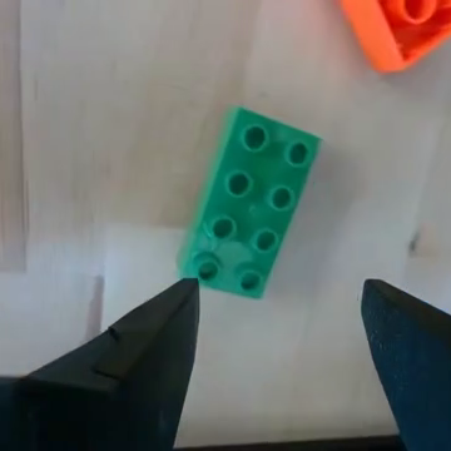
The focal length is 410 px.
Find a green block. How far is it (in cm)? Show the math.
Position in the image: (268, 150)
Endpoints: (214, 287), (276, 122)
Apparent span = sqrt((276 - 214)^2 + (287 - 122)^2) = 176 px
Physical span: about 6.0 cm
Depth = focal length * physical span / apparent span = 410 * 6.0 / 176 = 14.0 cm
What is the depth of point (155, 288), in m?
0.157
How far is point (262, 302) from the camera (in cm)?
16.9
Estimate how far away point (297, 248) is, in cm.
16.7
